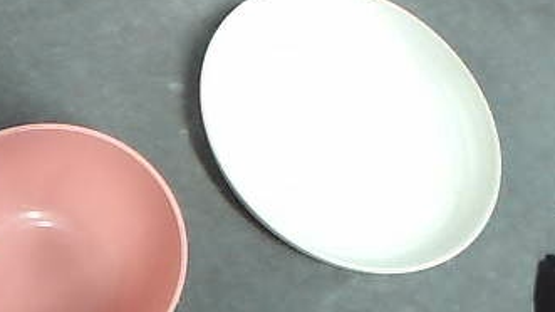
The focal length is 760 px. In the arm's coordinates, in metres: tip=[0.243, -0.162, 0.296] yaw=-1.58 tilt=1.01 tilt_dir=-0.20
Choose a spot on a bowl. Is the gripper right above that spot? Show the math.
Bowl: at (46, 254)
Going straight down, the gripper lands: below the image
Offset right in the image ≈ -0.035 m
Offset up in the image ≈ 0.115 m
Image right, in the arm's axes = (cos(yaw), sin(yaw)) = (cos(-1.58), sin(-1.58)) = (-0.009, -1.000)
Image up, in the arm's axes = (-sin(yaw), cos(yaw)) = (1.000, -0.009)
Move = offset right × image right + offset up × image up = -0.035 × (-0.009, -1.000) + 0.115 × (1.000, -0.009) = (0.115, 0.034) m
Goal = tip + move = (0.243, -0.162) + (0.115, 0.034) = (0.358, -0.128) m
Distance to move = √(0.115² + 0.034²) = 0.120 m
Lined up (within 0.02 m)? 0.120 ≥ 0.02, so no
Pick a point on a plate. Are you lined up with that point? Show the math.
Plate: at (349, 124)
Going straight down, the gripper lands: below the image
Offset right in the image ≈ 0.141 m
Offset up in the image ≈ 0.226 m
Image right, in the arm's axes = (cos(yaw), sin(yaw)) = (cos(-1.58), sin(-1.58)) = (-0.009, -1.000)
Image up, in the arm's axes = (-sin(yaw), cos(yaw)) = (1.000, -0.009)
Move = offset right × image right + offset up × image up = 0.141 × (-0.009, -1.000) + 0.226 × (1.000, -0.009) = (0.225, -0.143) m
Goal = tip + move = (0.243, -0.162) + (0.225, -0.143) = (0.468, -0.305) m
Distance to move = √(0.225² + (-0.143)²) = 0.267 m
Lined up (within 0.02 m)? 0.267 ≥ 0.02, so no
